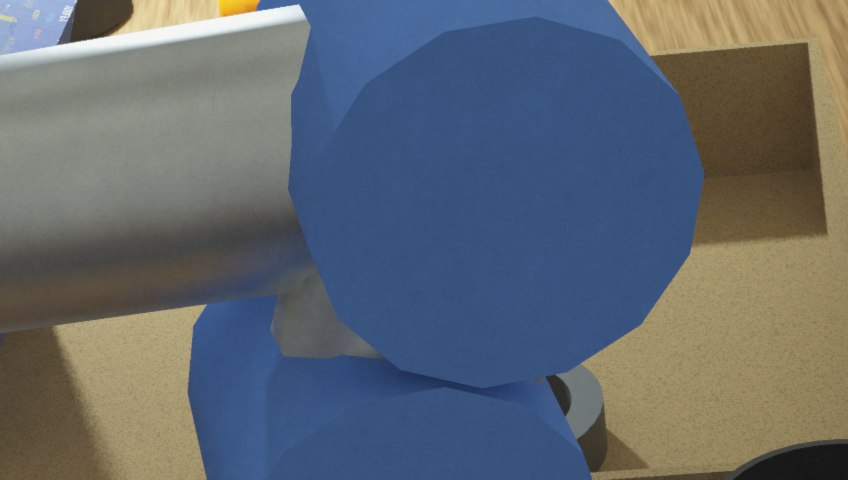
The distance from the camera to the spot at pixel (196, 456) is 111.3 centimetres.
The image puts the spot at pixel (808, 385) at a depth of 110.8 centimetres.
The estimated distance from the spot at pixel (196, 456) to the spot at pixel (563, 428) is 43.5 centimetres.
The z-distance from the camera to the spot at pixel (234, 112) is 68.8 centimetres.
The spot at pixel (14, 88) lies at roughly 71.4 centimetres from the camera.
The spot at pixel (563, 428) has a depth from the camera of 70.3 centimetres.
